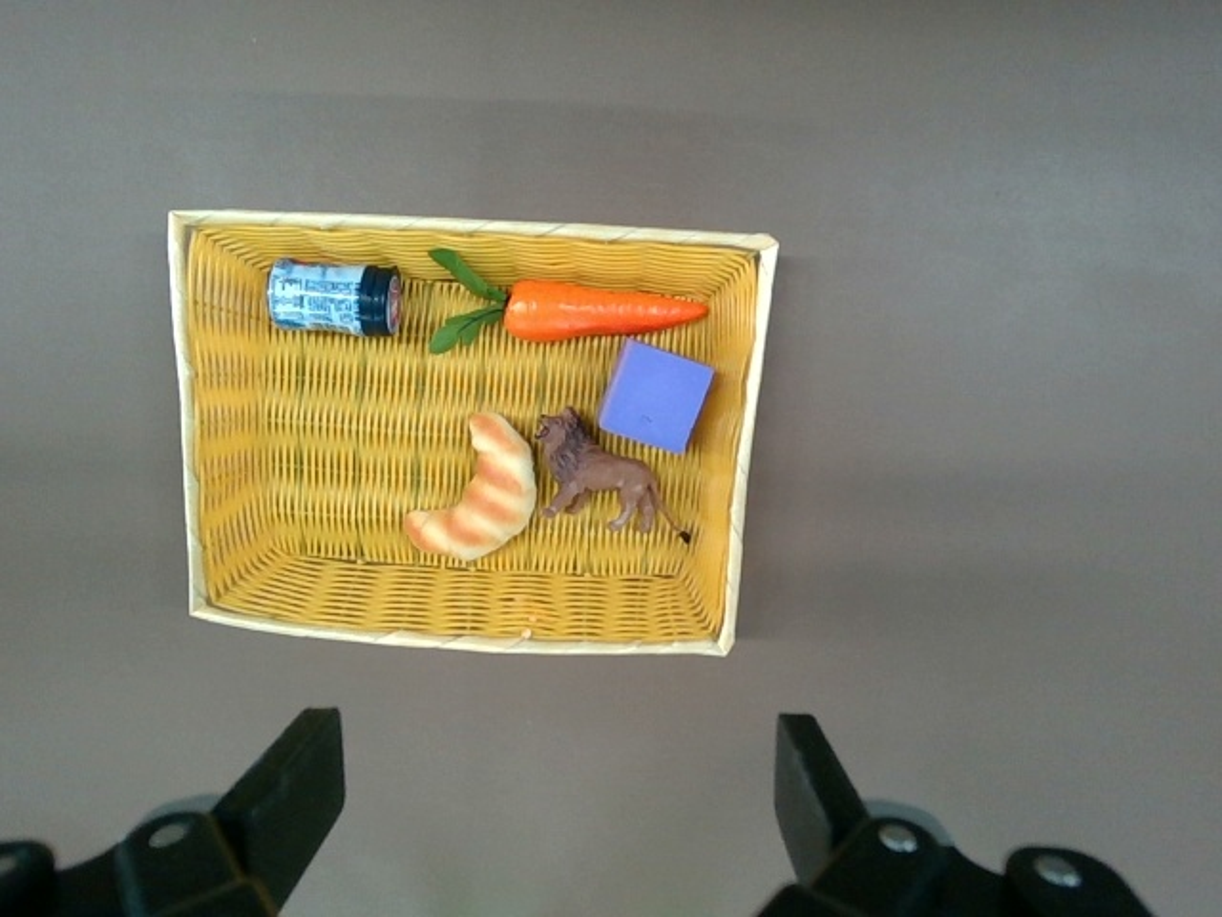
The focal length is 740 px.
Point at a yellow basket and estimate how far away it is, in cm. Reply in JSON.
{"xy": [319, 434], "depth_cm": 55.6}
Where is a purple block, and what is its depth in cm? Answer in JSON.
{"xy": [655, 396], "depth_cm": 49.3}
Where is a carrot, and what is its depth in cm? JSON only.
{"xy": [541, 310], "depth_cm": 50.8}
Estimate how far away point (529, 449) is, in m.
0.547
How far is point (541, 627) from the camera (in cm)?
53.6
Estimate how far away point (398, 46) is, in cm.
50.9
